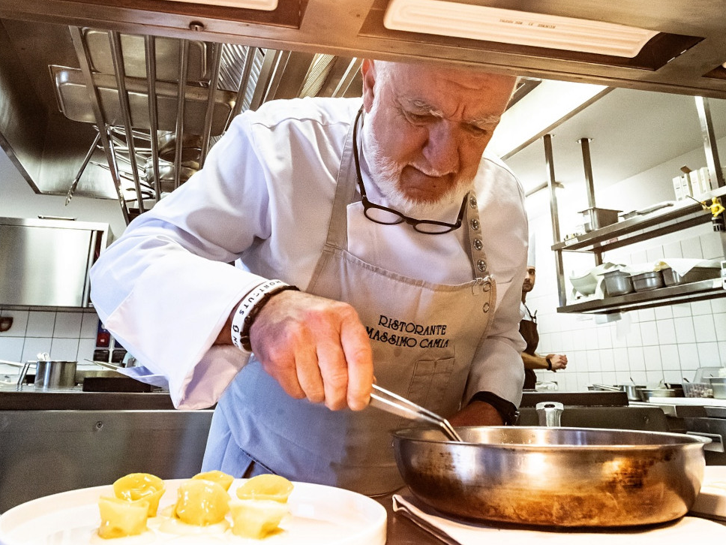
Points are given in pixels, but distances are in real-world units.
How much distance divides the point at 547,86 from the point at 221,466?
2781 mm

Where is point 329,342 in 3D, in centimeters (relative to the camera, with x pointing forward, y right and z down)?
(63, -4, 8)

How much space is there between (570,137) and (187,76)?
10.9ft

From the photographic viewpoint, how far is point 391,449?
1.04m

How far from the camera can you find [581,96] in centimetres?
286

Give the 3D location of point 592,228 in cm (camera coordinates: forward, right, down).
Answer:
(374, 154, -30)

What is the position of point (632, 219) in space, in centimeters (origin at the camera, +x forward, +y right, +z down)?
(340, 165, -33)

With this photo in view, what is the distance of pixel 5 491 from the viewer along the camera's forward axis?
110cm

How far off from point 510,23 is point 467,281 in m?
0.53

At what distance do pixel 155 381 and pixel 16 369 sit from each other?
427cm

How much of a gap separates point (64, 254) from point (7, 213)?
0.92 m

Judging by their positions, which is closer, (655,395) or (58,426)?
(58,426)

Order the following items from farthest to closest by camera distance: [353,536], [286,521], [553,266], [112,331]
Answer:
[553,266] → [112,331] → [286,521] → [353,536]

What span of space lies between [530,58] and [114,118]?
190 cm

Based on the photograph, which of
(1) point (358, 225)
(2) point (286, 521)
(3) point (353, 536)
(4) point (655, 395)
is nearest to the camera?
(3) point (353, 536)

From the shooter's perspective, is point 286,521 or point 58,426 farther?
point 58,426

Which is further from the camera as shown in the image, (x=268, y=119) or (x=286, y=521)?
(x=268, y=119)

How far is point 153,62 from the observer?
4.73ft

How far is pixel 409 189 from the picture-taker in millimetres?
1010

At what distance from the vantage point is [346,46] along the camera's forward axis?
637 millimetres

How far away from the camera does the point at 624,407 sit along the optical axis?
1.67 meters

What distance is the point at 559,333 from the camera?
566 centimetres

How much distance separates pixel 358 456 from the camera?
998 millimetres
